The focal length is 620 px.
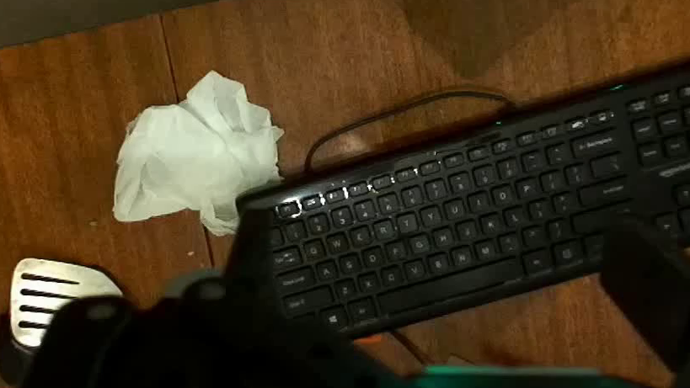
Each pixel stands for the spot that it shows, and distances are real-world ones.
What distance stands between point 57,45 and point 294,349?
497 mm

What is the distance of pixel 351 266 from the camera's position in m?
0.499

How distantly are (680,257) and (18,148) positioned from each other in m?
0.524

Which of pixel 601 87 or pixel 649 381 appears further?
pixel 649 381

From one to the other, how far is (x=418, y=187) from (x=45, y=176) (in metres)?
0.317

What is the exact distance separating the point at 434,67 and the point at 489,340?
23.0 centimetres

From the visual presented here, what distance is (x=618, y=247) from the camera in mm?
156

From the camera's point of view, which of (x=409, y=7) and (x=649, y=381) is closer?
(x=409, y=7)

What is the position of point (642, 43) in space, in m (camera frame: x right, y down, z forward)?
(0.229, -0.117, 0.484)

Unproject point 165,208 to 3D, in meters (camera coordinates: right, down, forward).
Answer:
(-0.152, 0.012, 0.516)

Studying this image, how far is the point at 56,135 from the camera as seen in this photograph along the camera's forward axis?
0.516 meters

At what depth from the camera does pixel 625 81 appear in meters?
0.487

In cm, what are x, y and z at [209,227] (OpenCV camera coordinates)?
(-11.3, 2.8, 50.9)

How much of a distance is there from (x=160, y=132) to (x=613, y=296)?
400 millimetres

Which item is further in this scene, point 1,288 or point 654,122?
point 1,288

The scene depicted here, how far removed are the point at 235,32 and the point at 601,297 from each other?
36.8 cm

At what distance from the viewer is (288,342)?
9.4 cm

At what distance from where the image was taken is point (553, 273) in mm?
495

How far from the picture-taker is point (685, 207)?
1.589 feet

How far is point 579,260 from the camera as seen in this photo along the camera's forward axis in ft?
1.618

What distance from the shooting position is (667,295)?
0.135 meters
